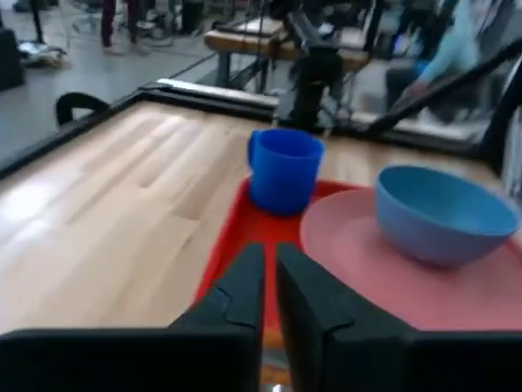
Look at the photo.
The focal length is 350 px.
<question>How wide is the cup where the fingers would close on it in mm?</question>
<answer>80 mm</answer>
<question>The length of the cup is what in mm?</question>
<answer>around 120 mm</answer>
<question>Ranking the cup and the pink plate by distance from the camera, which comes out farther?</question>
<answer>The cup is further away.</answer>
